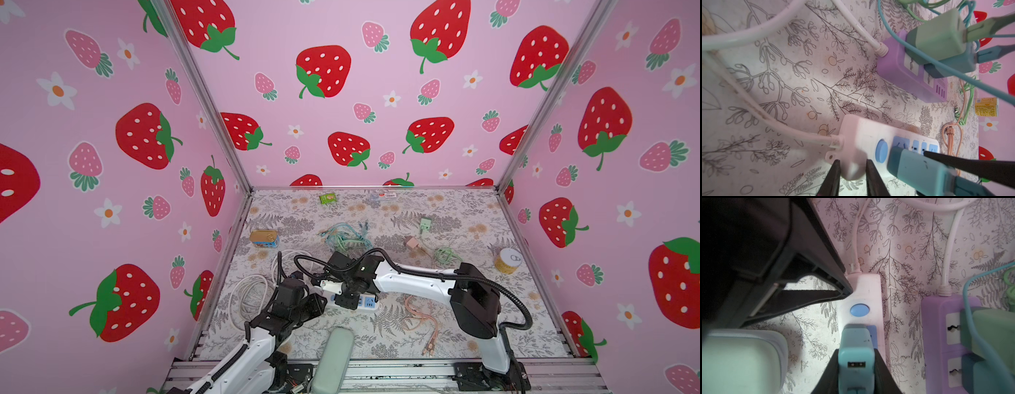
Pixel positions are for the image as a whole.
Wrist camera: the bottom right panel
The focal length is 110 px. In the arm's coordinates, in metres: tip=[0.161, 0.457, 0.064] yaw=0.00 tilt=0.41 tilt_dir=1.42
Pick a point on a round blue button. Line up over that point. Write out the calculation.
Round blue button: at (859, 309)
Spot straight below the gripper: (855, 356)
Offset right in the picture ≈ 0.006 m
Offset up in the picture ≈ 0.033 m
Picture right, in the arm's axes = (cos(yaw), sin(yaw)) = (cos(0.00), sin(0.00)) = (1.000, 0.000)
Picture up, in the arm's axes = (-sin(yaw), cos(yaw)) = (0.000, 1.000)
Move = offset right × picture right + offset up × picture up = 0.006 × (1.000, 0.000) + 0.033 × (0.000, 1.000) = (0.006, 0.033) m
Goal = tip + move = (0.161, 0.457) + (0.006, 0.033) = (0.167, 0.490) m
Distance to move = √(0.006² + 0.033²) = 0.034 m
Lined up to begin with (within 0.02 m)? 0.034 ≥ 0.02, so no
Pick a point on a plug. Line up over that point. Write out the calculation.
Plug: at (856, 357)
Spot straight below the gripper: (855, 356)
Offset right in the picture ≈ -0.001 m
Offset up in the picture ≈ 0.011 m
Picture right, in the arm's axes = (cos(yaw), sin(yaw)) = (cos(0.00), sin(0.00)) = (1.000, 0.000)
Picture up, in the arm's axes = (-sin(yaw), cos(yaw)) = (0.000, 1.000)
Move = offset right × picture right + offset up × picture up = -0.001 × (1.000, 0.000) + 0.011 × (0.000, 1.000) = (-0.001, 0.011) m
Goal = tip + move = (0.161, 0.457) + (-0.001, 0.011) = (0.160, 0.468) m
Distance to move = √((-0.001)² + 0.011²) = 0.011 m
Lined up to begin with (within 0.02 m)? 0.011 < 0.02, so yes
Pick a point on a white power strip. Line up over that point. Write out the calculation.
White power strip: at (863, 289)
Spot straight below the gripper: (855, 356)
Offset right in the picture ≈ 0.010 m
Offset up in the picture ≈ 0.053 m
Picture right, in the arm's axes = (cos(yaw), sin(yaw)) = (cos(0.00), sin(0.00)) = (1.000, 0.000)
Picture up, in the arm's axes = (-sin(yaw), cos(yaw)) = (0.000, 1.000)
Move = offset right × picture right + offset up × picture up = 0.010 × (1.000, 0.000) + 0.053 × (0.000, 1.000) = (0.010, 0.053) m
Goal = tip + move = (0.161, 0.457) + (0.010, 0.053) = (0.171, 0.510) m
Distance to move = √(0.010² + 0.053²) = 0.054 m
Lined up to begin with (within 0.02 m)? 0.054 ≥ 0.02, so no
